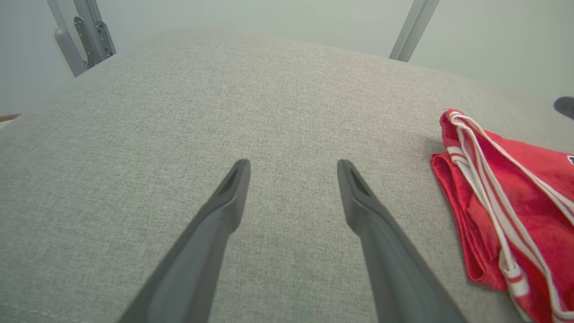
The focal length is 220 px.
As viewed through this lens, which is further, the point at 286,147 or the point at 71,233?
the point at 286,147

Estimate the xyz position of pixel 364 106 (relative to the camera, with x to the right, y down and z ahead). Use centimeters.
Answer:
(9.2, -5.7, 26.2)

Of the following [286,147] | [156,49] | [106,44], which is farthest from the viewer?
[106,44]

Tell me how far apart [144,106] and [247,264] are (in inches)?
7.16

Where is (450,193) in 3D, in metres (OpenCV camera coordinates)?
(0.140, 0.034, 0.183)

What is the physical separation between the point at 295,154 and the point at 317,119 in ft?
0.192

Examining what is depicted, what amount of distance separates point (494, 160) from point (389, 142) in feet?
0.295

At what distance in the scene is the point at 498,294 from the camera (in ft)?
0.477

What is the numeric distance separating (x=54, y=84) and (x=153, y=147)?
708 mm

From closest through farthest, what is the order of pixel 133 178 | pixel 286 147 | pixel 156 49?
1. pixel 133 178
2. pixel 286 147
3. pixel 156 49

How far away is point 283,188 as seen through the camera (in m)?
0.173

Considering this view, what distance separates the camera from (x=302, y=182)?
17.8cm

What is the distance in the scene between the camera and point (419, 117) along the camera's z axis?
261mm

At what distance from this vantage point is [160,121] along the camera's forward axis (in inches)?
7.96

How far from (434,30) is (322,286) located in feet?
2.716

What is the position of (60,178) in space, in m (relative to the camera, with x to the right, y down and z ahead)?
(-0.169, 0.019, 0.153)

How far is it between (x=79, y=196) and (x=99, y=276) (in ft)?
0.197

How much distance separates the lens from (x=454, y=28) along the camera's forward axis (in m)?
0.652

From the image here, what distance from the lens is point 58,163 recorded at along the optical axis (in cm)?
16.1

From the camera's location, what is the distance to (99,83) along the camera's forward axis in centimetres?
24.1

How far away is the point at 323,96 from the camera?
0.264 meters

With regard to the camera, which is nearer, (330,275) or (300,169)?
(330,275)

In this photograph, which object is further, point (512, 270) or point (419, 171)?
point (419, 171)
